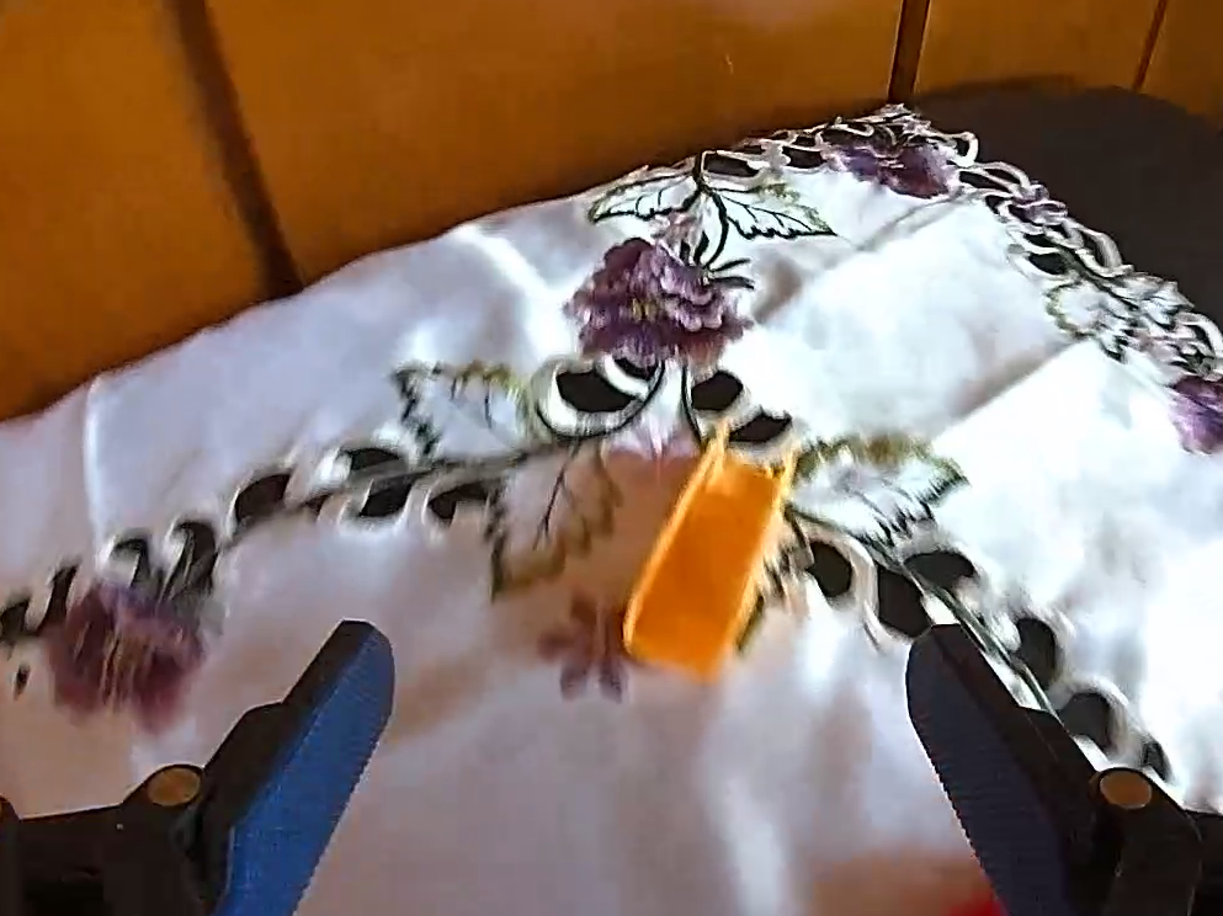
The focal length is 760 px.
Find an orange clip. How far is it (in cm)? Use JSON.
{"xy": [701, 566], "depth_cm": 18.6}
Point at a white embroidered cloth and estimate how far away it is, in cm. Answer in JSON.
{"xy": [531, 890], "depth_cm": 14.4}
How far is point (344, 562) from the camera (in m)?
0.20
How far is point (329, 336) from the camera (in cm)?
25.4
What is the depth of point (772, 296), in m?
0.26
